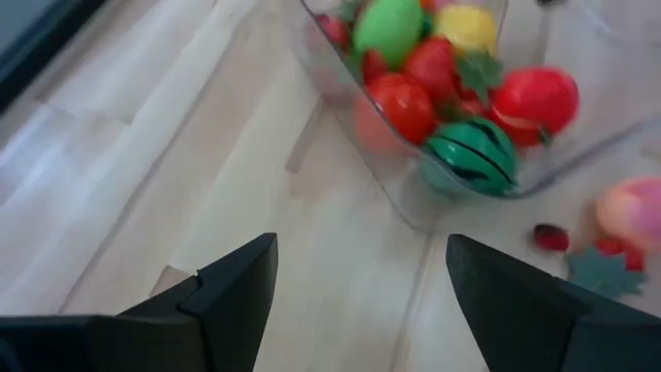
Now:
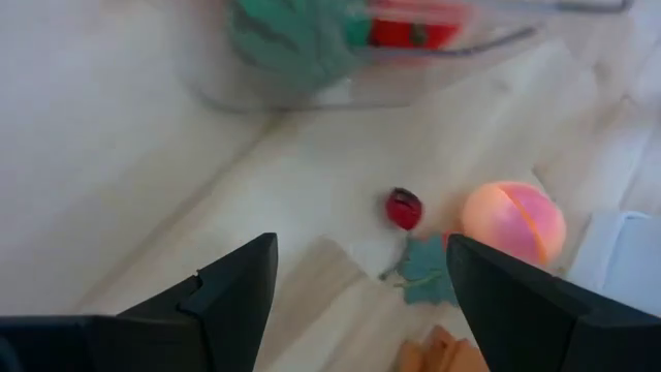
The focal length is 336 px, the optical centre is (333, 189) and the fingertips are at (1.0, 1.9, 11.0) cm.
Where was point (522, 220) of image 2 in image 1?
[651, 209]
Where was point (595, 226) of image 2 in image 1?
out of view
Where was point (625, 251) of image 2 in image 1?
out of view
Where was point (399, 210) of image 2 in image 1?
[547, 240]
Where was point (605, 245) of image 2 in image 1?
out of view
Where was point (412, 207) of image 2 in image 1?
[557, 234]
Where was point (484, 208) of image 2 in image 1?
[616, 213]
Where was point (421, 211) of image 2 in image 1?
[567, 234]
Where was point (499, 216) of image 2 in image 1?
[633, 215]
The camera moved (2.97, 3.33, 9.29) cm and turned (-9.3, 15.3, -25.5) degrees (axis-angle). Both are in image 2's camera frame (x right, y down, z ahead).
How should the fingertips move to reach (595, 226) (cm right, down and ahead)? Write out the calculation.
In image 1: out of view, so can't triangulate
Depth ≈ 24.9 cm
Right of the camera ≈ 19.7 cm
Down from the camera ≈ 2.8 cm
From the fingertips = (right, down, depth) - fingertips = (19.7, 2.8, 24.9) - (1.0, 1.9, 11.0) = (18.7, 0.9, 13.9) cm
Is that point where the fingertips would close? no
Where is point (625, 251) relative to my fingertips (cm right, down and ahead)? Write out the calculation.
In image 1: out of view, so can't triangulate
Depth ≈ 22.1 cm
Right of the camera ≈ 19.5 cm
Down from the camera ≈ 4.1 cm
From the fingertips = (right, down, depth) - fingertips = (19.5, 4.1, 22.1) - (1.0, 1.9, 11.0) = (18.5, 2.2, 11.1) cm
Is that point where the fingertips would close? no
